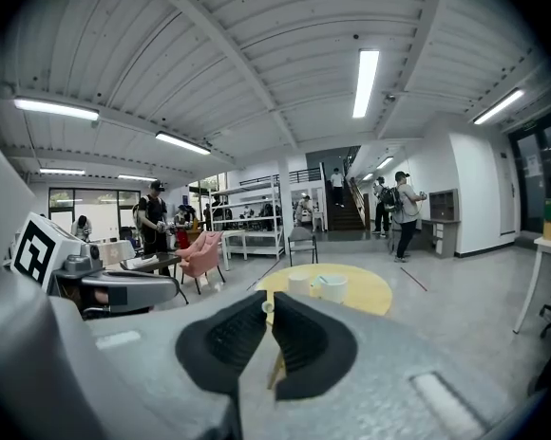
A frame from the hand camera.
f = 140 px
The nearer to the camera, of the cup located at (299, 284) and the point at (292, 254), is the cup located at (299, 284).
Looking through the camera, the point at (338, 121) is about 8.8 feet away.
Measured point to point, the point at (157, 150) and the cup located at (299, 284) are 14.2 feet apart.
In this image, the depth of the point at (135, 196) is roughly 14.3 feet.
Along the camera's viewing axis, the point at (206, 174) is 15.6 feet out.
